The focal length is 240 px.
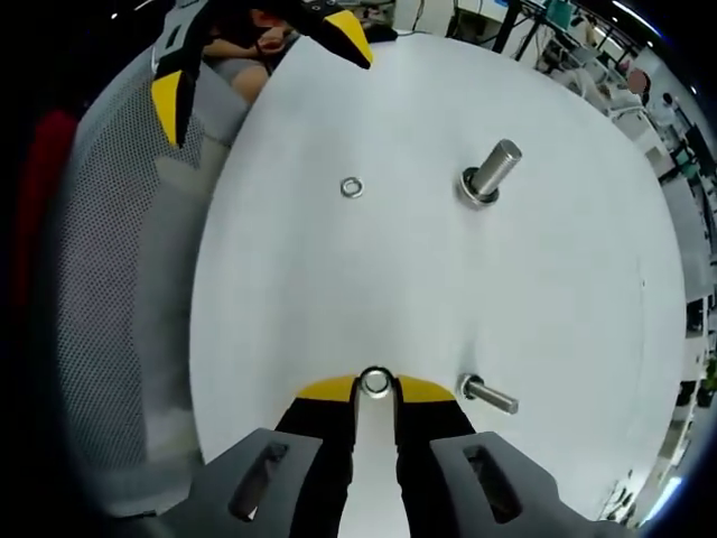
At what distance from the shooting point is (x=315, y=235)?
0.564 feet

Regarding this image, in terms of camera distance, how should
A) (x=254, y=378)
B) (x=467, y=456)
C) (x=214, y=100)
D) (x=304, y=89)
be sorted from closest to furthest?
(x=467, y=456), (x=254, y=378), (x=214, y=100), (x=304, y=89)

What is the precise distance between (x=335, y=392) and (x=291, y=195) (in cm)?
15.2

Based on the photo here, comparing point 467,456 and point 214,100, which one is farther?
point 214,100

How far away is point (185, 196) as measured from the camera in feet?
0.577

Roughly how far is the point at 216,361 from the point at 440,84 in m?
0.380

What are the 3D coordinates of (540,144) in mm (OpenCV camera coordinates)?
(220, -165, 206)

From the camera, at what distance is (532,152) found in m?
0.201

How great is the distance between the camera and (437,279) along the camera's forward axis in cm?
16.7

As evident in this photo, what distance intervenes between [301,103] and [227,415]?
1.012 ft

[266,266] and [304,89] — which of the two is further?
[304,89]

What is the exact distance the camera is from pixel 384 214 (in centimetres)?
17.7

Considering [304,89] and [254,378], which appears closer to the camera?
[254,378]

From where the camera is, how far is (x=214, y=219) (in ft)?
0.572

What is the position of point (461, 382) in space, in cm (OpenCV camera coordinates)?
(6.9, 7.9, 15.2)

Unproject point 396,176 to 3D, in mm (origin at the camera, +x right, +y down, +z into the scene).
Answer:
(24, -81, 184)

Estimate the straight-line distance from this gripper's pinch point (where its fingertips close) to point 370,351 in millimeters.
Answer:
32

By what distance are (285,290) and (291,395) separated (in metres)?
0.076

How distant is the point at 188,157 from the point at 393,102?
226mm

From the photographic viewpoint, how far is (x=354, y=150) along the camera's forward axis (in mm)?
189

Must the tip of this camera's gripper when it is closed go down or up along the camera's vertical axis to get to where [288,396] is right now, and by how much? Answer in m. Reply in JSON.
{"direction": "down", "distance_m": 0.025}

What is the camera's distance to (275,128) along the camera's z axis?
0.196 metres

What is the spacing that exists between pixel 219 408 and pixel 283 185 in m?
0.193

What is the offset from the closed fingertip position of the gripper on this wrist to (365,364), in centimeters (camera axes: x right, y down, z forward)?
(-0.4, 0.0, 2.9)

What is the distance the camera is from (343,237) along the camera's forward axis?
0.564ft

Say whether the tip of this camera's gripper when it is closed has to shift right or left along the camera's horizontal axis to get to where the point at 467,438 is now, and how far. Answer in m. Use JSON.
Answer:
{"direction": "right", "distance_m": 0.025}

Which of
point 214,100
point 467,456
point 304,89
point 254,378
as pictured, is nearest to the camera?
point 467,456
